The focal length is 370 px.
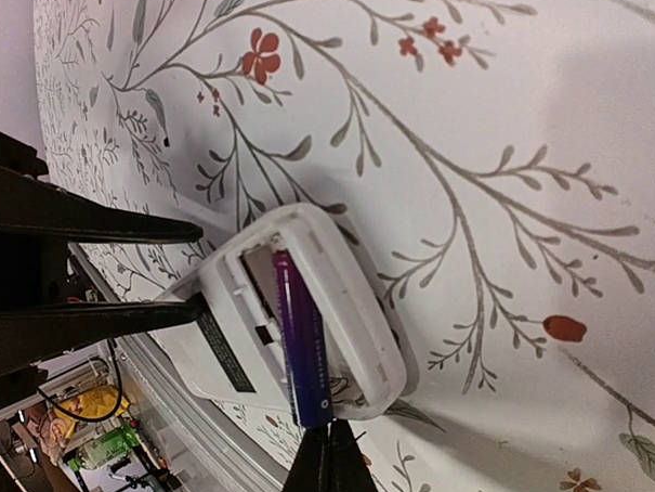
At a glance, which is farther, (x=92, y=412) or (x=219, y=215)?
(x=92, y=412)

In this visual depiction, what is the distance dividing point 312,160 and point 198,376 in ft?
0.350

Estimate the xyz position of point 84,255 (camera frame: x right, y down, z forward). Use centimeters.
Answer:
(-30.4, 1.2, 39.6)

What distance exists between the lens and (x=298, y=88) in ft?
0.266

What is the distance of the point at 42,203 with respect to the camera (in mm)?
84

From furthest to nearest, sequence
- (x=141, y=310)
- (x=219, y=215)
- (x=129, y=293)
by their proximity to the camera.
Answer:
(x=129, y=293) → (x=219, y=215) → (x=141, y=310)

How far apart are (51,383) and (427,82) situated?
0.850m

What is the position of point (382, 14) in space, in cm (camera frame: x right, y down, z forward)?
(1.1, -4.4, 6.1)

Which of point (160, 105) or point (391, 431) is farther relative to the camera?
point (160, 105)

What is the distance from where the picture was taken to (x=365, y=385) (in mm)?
77

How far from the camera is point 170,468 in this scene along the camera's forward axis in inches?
25.06

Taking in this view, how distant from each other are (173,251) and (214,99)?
85 millimetres

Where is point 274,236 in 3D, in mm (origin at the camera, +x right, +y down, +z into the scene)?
(-12, -2, 84)

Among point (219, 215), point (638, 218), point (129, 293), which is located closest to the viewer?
point (638, 218)

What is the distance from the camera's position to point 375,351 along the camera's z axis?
0.078 meters

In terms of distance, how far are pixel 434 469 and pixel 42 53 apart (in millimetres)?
563

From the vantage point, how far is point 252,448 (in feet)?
0.665

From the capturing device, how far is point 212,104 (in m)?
0.106

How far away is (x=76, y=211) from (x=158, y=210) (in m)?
0.074

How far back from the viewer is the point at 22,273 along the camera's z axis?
112 millimetres

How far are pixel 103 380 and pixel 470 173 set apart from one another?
85.0cm

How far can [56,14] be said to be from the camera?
24.2 centimetres

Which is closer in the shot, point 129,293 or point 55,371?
point 129,293
